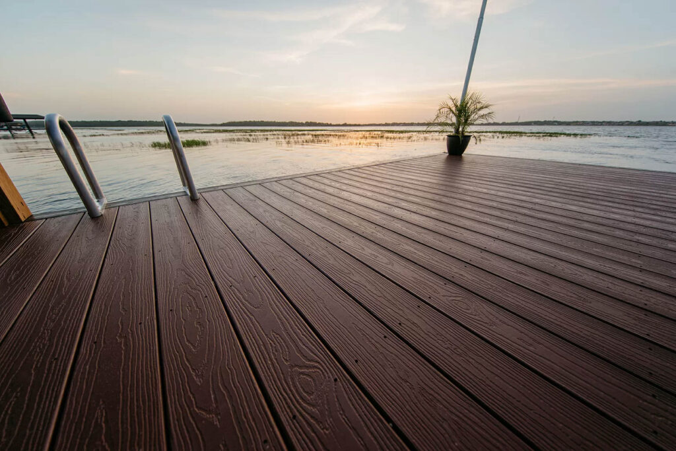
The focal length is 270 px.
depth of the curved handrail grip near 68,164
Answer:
About 1107 millimeters
